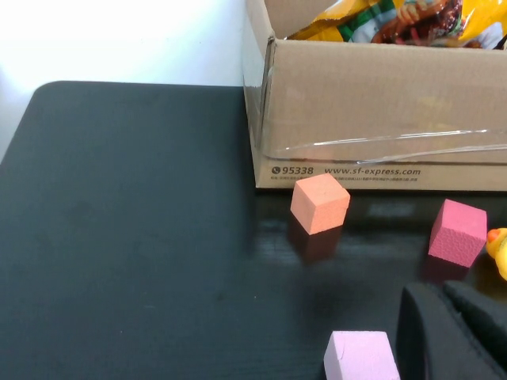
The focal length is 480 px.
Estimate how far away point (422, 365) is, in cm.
9.5
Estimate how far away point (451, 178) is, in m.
0.48
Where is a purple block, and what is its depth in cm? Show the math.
Location: (360, 357)
Opposite edges: (324, 355), (392, 355)
Size in pixels = 392 − 324 = 68 px
True size ≈ 4.4 cm
Distance = focal length × true size / size in pixels = 480 × 4.4 / 68 = 31.1 cm
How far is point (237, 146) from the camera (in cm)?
52.8
